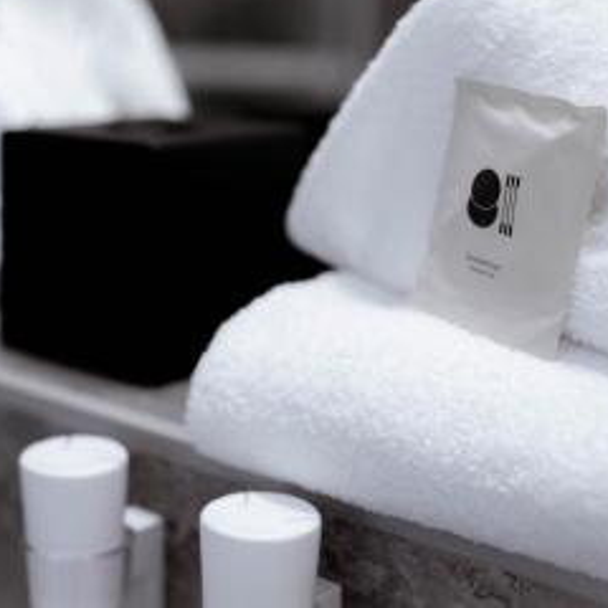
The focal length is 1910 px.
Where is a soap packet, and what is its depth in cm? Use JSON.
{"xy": [513, 214], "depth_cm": 72.9}
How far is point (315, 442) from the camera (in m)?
0.723
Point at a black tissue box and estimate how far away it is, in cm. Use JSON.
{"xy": [143, 239], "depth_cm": 83.1}
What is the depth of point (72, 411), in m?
0.831
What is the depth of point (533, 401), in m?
0.689
